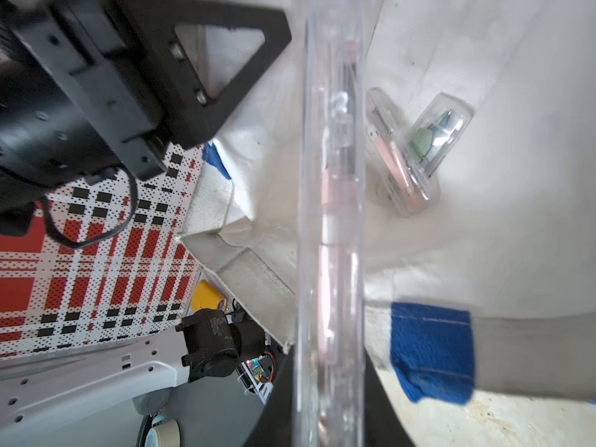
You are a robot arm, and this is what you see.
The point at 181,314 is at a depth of 76.6 cm.
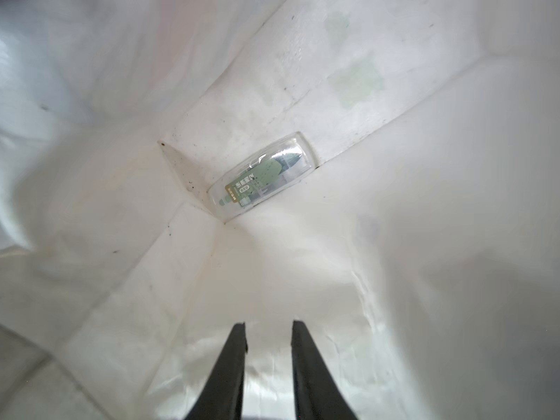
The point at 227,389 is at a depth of 6.5 cm.
